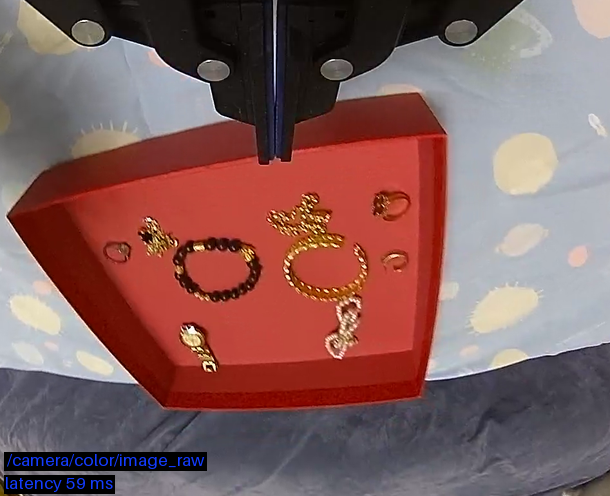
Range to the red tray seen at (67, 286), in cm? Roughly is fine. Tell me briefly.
The red tray seen at (67, 286) sits about 24 cm away.
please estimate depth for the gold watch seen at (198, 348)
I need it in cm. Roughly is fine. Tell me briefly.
It's roughly 33 cm from the lens.
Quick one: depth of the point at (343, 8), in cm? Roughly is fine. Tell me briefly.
Somewhere near 7 cm.
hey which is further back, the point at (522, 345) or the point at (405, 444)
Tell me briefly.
My answer is the point at (405, 444).
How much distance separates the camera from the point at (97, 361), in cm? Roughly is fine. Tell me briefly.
I'd say 40 cm.
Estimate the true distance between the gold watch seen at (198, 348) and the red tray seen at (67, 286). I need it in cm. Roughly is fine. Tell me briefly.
13 cm
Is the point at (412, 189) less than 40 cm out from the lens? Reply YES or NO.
YES
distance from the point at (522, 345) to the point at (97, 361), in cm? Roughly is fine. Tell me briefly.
Around 45 cm.
